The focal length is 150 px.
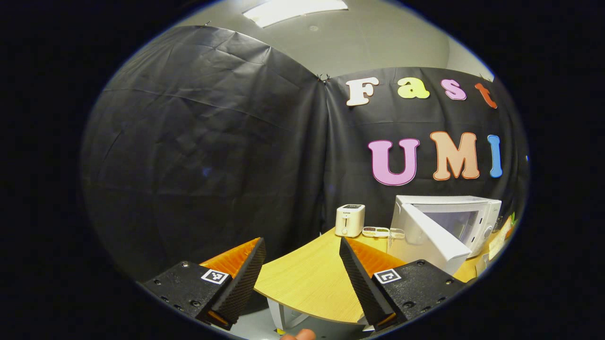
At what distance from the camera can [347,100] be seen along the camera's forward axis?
3.211ft

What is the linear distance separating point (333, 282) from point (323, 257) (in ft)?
0.54

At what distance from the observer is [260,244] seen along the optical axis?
0.13 m

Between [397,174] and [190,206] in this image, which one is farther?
[397,174]

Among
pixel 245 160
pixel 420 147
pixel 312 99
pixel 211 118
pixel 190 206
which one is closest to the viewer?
pixel 190 206

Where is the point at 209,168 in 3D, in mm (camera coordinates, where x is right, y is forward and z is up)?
(-307, 443, 15)

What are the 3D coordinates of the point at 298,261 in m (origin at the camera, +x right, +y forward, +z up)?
(-0.006, 0.426, -0.337)

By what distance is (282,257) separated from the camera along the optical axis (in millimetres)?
451

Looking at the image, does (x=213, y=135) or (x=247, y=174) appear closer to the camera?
(x=213, y=135)

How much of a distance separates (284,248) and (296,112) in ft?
2.71

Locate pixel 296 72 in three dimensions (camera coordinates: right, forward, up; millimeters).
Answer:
(-32, 811, 773)

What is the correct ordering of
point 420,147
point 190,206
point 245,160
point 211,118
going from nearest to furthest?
1. point 190,206
2. point 211,118
3. point 245,160
4. point 420,147

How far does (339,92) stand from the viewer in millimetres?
1035

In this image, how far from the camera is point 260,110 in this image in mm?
599

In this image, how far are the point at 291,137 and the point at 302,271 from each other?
66.7 centimetres

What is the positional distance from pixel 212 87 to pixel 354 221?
90.6 cm

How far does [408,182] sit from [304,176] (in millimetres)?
596

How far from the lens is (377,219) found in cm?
79.0

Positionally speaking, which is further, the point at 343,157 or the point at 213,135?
the point at 343,157

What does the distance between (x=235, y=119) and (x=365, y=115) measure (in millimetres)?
799

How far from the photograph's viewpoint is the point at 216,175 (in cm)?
46.2

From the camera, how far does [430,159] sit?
0.59m

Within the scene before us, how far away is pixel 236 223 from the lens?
501mm
